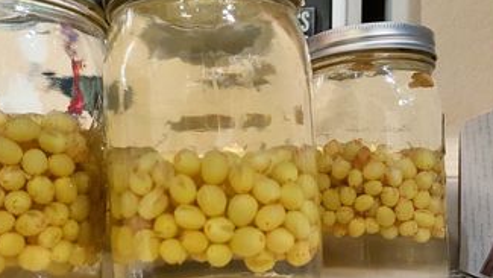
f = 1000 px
> Need depth of the glass mason jar at pixel <379, 163> from the camera. Give it in millimeters.
~651 millimetres.
> Can you tell how far point <481, 88> is from the camera? Give it in millimeters.
~839 millimetres.
> Ranking the silver metal jar lid at pixel <372, 38> and point <214, 17> by distance from the camera, which comes out farther?
The silver metal jar lid at pixel <372, 38>.
